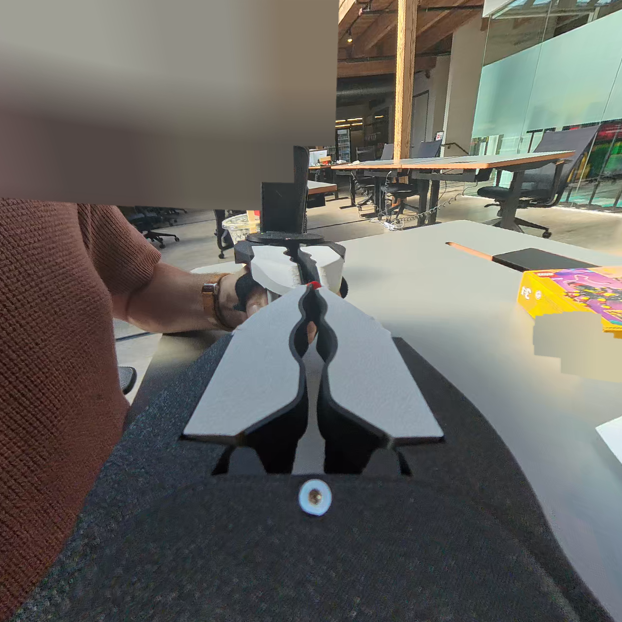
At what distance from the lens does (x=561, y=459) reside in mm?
188

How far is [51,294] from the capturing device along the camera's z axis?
181 mm

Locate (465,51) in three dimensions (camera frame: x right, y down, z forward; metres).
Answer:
(2.852, -4.776, 4.895)

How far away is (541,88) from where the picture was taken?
339.6 cm

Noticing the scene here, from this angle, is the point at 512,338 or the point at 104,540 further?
the point at 512,338

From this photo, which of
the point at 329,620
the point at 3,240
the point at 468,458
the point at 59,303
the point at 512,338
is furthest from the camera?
the point at 512,338

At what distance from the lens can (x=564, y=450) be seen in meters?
0.193

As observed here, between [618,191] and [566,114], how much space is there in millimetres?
1116

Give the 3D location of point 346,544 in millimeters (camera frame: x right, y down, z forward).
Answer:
(6, 38, 44)

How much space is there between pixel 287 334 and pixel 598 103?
4.823 meters

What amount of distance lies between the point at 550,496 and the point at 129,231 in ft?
1.535

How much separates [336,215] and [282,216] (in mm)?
4745

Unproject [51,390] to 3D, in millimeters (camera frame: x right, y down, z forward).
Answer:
(-168, 52, 177)

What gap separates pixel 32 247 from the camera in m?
0.173

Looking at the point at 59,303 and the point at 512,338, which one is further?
the point at 512,338

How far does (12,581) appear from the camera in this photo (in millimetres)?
148

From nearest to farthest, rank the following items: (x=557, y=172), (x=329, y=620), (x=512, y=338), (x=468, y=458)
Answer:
(x=329, y=620) → (x=468, y=458) → (x=512, y=338) → (x=557, y=172)

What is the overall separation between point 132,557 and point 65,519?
20.9 centimetres

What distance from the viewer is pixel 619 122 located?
2.793 metres

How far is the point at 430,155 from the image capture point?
353.4 centimetres

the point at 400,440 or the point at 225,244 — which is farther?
the point at 225,244

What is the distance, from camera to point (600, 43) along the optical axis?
9.124ft

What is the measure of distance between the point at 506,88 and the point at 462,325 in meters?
5.394
